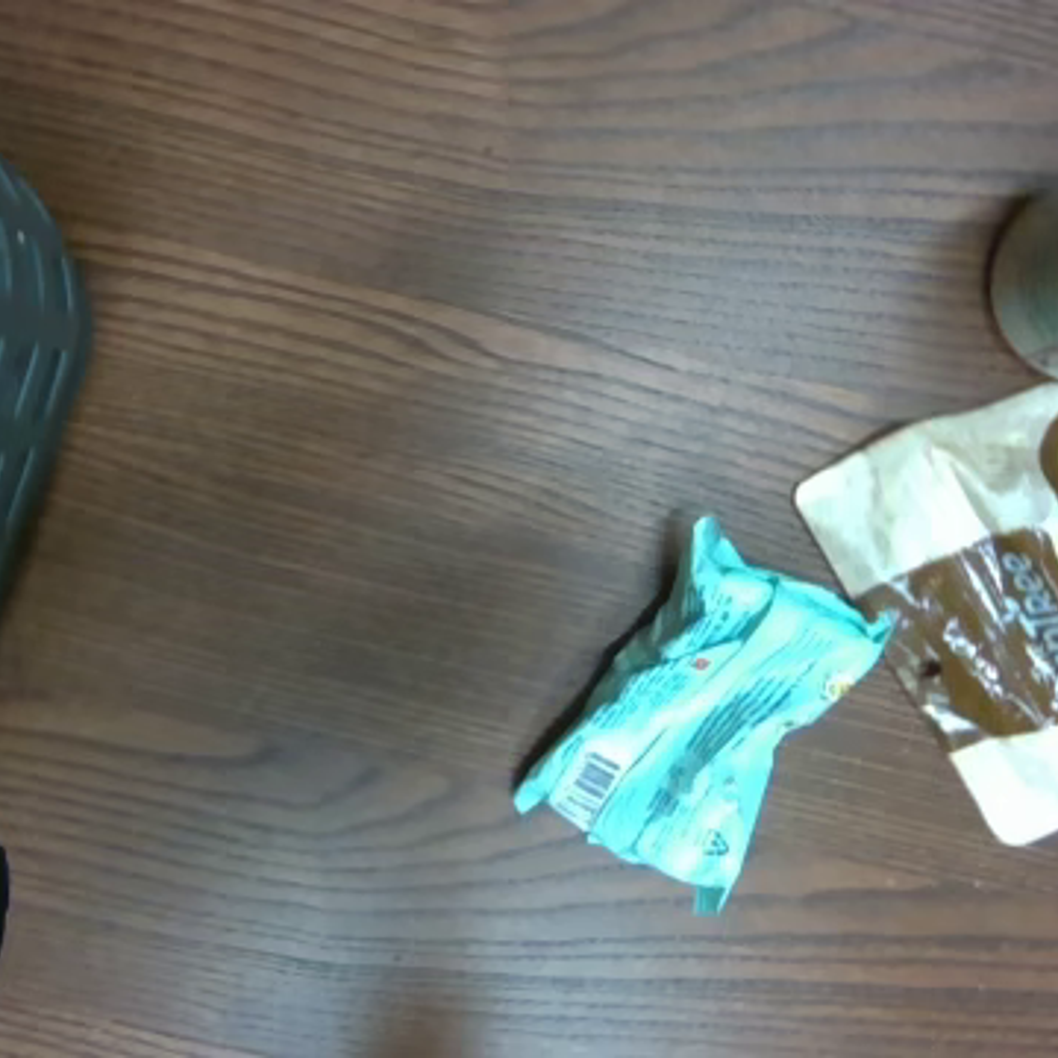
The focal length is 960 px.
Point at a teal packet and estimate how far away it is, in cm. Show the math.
Location: (759, 648)
Opposite edges: (615, 854), (789, 578)
Span in the image = √((789 − 615)² + (854 − 578)²) = 326 px
True span ≈ 11.0 cm
Distance from the camera = focal length × true span / span in the image = 960 × 11.0 / 326 = 32.4 cm
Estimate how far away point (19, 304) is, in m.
0.237
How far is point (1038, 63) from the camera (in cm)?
31.6
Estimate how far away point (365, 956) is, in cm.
35.2
